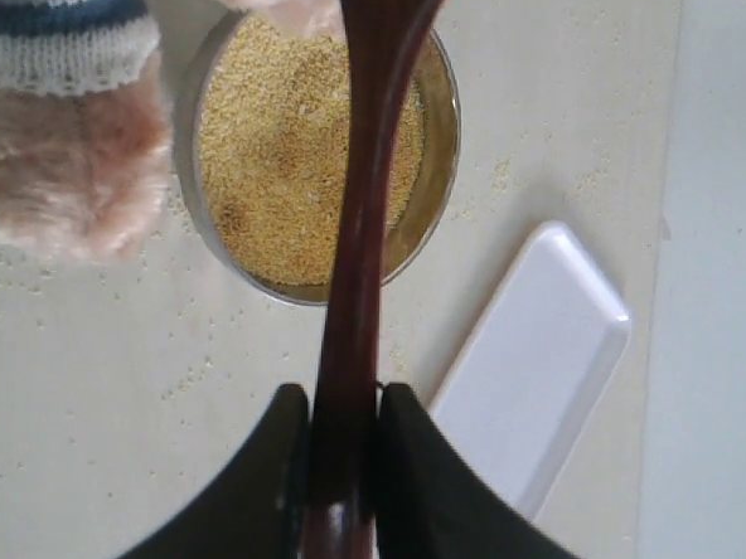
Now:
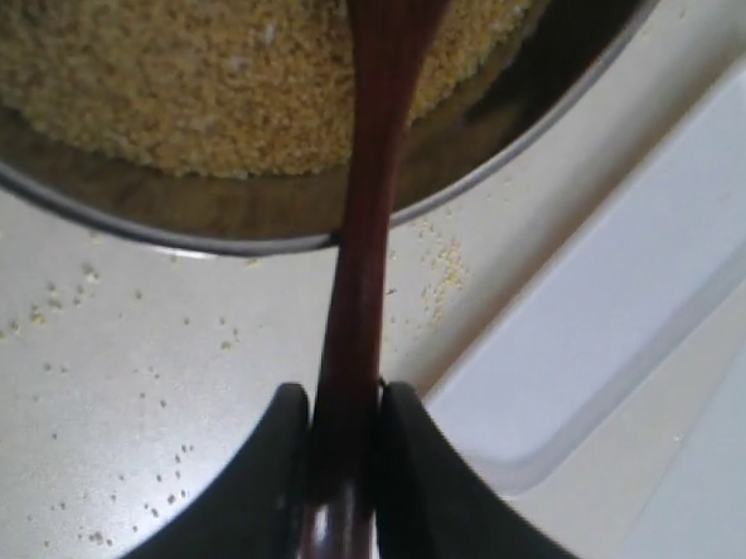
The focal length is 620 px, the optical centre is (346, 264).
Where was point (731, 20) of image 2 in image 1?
[523, 211]
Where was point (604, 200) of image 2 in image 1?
[481, 317]
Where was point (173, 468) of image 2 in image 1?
hidden
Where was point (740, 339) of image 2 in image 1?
[635, 434]
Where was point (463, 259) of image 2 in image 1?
[403, 358]
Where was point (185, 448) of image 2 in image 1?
hidden
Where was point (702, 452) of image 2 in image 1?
[646, 548]
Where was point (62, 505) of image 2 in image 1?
hidden
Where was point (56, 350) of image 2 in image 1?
[187, 410]
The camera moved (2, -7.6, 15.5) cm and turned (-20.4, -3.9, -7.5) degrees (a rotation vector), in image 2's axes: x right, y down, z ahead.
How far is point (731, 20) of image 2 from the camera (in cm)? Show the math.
Match in image 1: (523, 211)
Lens distortion: small
Corrected for the turn = (523, 211) rotated by (20.4, 3.9, 7.5) degrees = (611, -2)
Shift in x = 611 - 731 = -120 px
Pixels from centre = 611 - 346 = 265 px
Depth = (focal length × move right - pixels from centre × move ahead) / shift = (620 × 2 - 265 × 15.5) / (-120) = (1240 - 4107.5) / (-120) = -2867.5 / (-120) = 23.9 cm
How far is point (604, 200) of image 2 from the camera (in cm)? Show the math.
Match in image 1: (481, 317)
Lens distortion: small
Corrected for the turn = (481, 317) rotated by (20.4, 3.9, 7.5) degrees = (537, 113)
Shift in y = 113 - 200 = -87 px
Pixels from centre = 113 - 264 = -151 px
Depth = (focal length × move down - pixels from centre × move ahead) / shift = (620 × (-7.6) - (-151) × 15.5) / (-87) = (-4712 - (-2340.5)) / (-87) = -2371.5 / (-87) = 27.3 cm
